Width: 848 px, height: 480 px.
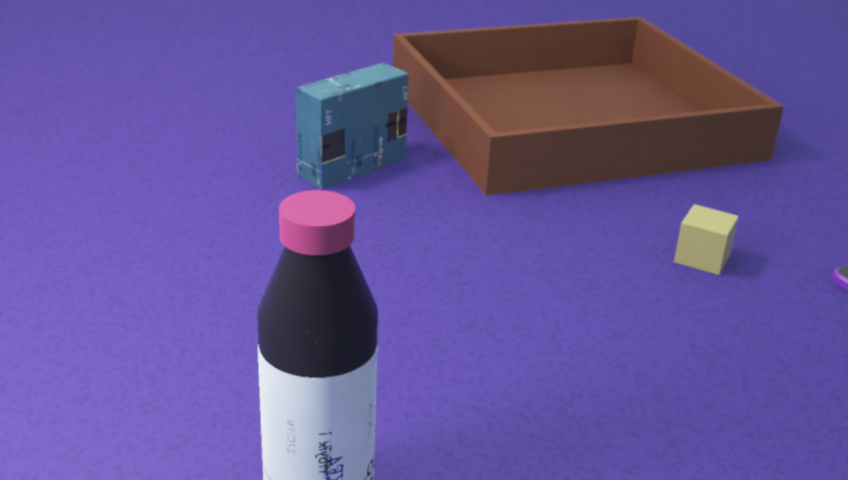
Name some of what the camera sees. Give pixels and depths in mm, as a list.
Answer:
- box (351,124): 779 mm
- tray (580,91): 972 mm

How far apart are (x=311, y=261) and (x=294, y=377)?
5.1 cm

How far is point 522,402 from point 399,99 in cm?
31.1

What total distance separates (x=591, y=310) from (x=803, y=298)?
5.65 inches

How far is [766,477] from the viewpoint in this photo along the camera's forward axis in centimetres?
53.2

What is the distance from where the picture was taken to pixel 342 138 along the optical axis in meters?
0.778

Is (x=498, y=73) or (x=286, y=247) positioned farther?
(x=498, y=73)

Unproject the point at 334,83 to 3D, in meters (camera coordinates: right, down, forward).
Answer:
(-0.066, -0.116, 0.775)

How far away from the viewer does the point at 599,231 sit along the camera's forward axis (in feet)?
2.453

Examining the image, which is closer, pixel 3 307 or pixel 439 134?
pixel 3 307

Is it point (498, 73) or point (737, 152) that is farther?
point (498, 73)

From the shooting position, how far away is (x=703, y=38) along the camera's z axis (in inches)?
44.52

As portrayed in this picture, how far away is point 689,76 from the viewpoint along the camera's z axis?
951 mm

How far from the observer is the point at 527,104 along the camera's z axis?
3.080ft

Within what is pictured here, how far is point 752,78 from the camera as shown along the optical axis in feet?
3.382

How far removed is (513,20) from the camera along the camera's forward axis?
115.5 centimetres

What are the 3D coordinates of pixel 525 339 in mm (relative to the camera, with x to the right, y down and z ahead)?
(61, 60, 628)

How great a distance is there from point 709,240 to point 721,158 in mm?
173
